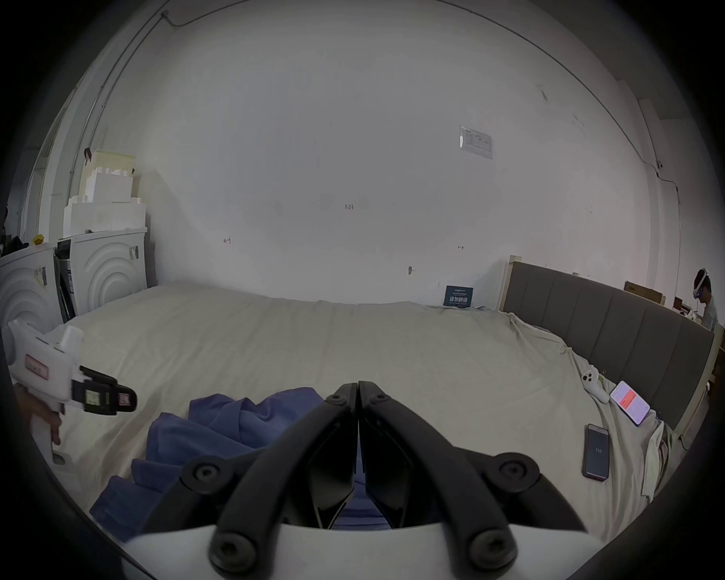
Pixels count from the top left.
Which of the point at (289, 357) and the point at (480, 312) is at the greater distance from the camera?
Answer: the point at (480, 312)
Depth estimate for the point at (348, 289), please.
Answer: 107.8 cm
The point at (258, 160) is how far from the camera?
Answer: 88.3 cm
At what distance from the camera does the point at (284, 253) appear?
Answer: 101.3 cm
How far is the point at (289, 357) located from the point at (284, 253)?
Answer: 65.3 cm
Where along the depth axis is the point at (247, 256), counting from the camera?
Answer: 100.2 cm
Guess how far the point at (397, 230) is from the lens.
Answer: 102.6 cm
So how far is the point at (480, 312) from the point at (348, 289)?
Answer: 69.0 cm
